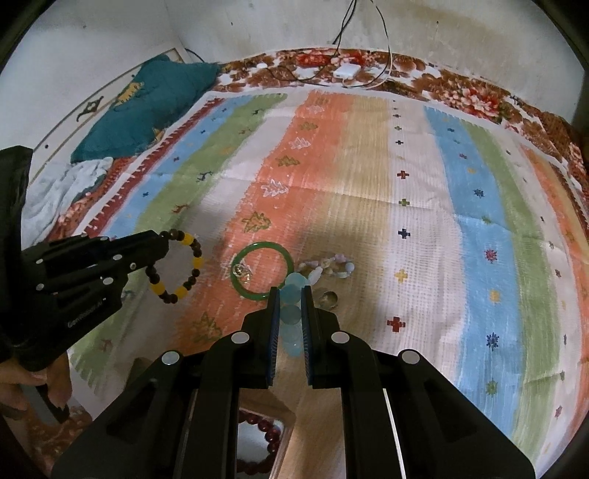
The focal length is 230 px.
Question: Depth reading at the surface at (425, 245)? A rough figure will do.
Answer: 10 inches.

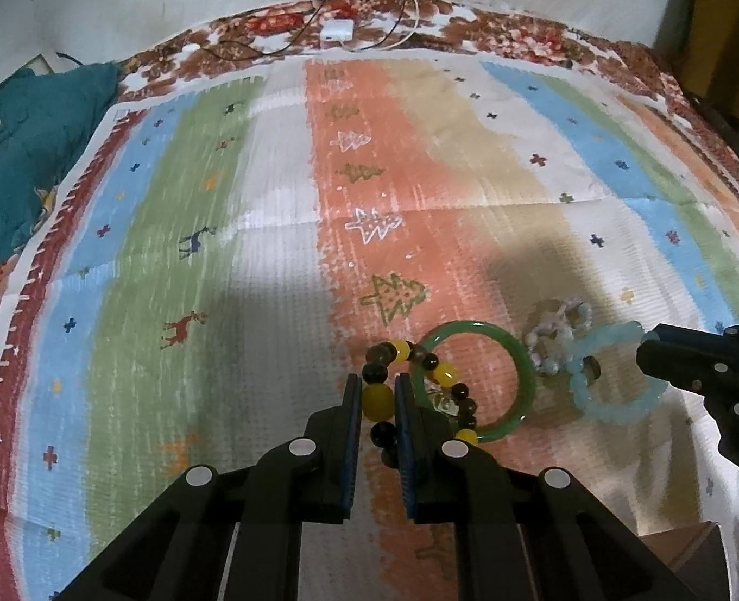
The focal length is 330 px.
Question: Depth reading at the surface at (177, 166)? A rough figure will do.
Answer: 12 inches.

